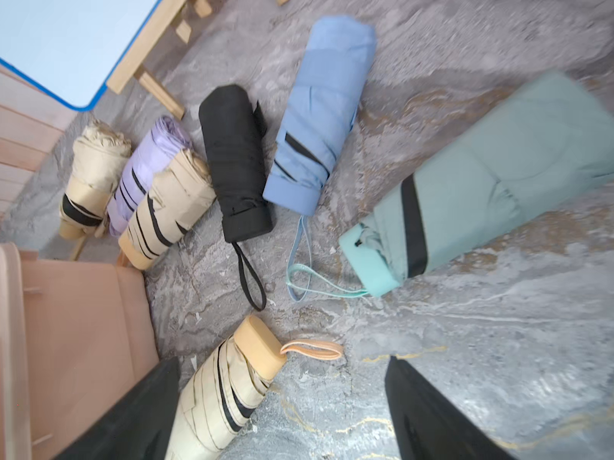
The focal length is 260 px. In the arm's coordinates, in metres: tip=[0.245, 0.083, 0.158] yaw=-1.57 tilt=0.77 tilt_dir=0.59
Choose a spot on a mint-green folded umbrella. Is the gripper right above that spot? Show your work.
Mint-green folded umbrella: pixel (489, 179)
Going straight down, the gripper lands at: (366, 314)
Offset right in the picture: about 0.085 m
Offset up in the picture: about 0.087 m
Picture right, in the arm's axes = (cos(yaw), sin(yaw)) = (cos(-1.57), sin(-1.57)) = (0.001, -1.000)
Picture up, in the arm's axes = (-sin(yaw), cos(yaw)) = (1.000, 0.001)
Move = offset right * picture right + offset up * picture up = 0.085 * (0.001, -1.000) + 0.087 * (1.000, 0.001) = (0.087, -0.085) m
Target = tip + move = (0.245, 0.083) + (0.087, -0.085) = (0.332, -0.002) m
Distance to move = sqrt(0.087^2 + (-0.085)^2) = 0.122 m
Lined up (within 0.02 m)? 0.122 >= 0.02, so no
